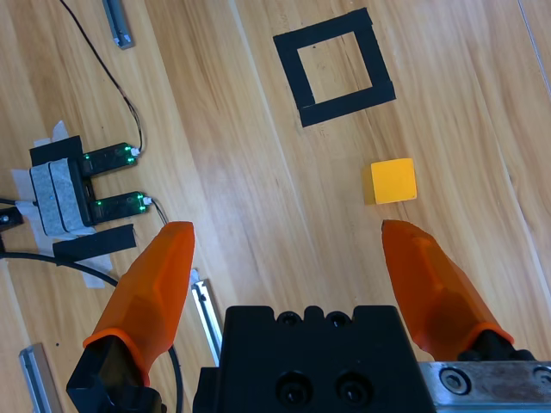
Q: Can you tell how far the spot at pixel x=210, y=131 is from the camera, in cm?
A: 35.4 cm
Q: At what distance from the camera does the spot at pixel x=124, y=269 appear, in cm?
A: 35.4 cm
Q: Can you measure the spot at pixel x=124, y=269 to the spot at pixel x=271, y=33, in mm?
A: 294 mm
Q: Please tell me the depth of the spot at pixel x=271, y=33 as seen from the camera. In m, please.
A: 0.354 m
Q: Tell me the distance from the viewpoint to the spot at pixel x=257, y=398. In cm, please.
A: 6.2 cm
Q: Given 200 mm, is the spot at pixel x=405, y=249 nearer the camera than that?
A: yes
